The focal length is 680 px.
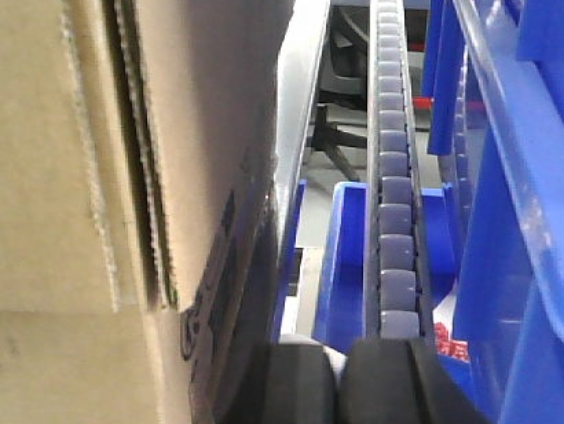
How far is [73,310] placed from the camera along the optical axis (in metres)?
0.169

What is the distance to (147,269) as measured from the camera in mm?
173

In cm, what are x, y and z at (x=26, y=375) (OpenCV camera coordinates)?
(-7.0, 4.5, 19.6)

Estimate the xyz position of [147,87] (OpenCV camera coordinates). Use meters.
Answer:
(-0.029, -0.027, 0.153)

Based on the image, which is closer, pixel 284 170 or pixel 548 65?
pixel 548 65

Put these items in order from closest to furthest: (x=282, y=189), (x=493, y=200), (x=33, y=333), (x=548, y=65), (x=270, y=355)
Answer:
(x=270, y=355) < (x=33, y=333) < (x=548, y=65) < (x=493, y=200) < (x=282, y=189)

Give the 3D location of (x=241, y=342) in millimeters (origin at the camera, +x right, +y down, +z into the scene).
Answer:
(-21, 67, 357)

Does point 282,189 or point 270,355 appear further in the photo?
point 282,189

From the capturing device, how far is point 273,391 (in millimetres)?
95

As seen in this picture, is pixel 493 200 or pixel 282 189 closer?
pixel 493 200

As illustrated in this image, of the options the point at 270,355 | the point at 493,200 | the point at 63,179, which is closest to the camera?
the point at 270,355

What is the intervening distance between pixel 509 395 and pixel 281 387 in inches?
6.47

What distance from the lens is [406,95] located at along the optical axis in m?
0.638

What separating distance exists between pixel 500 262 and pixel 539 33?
11.4 cm

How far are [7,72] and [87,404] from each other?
0.105 m

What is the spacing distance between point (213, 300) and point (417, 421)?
197 millimetres

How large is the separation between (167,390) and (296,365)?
114 millimetres

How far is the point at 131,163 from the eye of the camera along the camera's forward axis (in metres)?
0.154

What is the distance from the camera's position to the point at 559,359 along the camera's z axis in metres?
0.207

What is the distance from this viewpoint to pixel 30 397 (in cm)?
20.1

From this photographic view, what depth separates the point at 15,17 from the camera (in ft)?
0.428

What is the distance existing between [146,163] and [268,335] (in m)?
0.252

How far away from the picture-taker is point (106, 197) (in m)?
0.153
